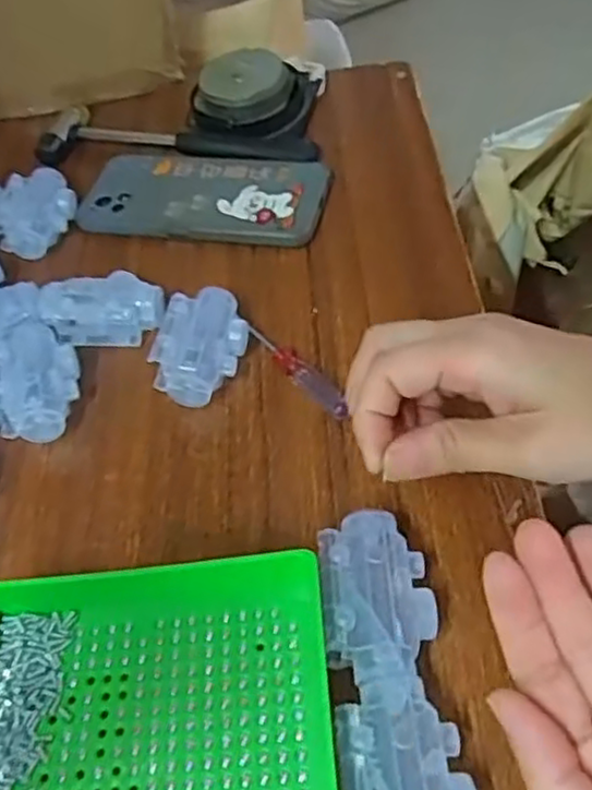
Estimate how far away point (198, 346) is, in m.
0.397
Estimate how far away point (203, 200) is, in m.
0.501
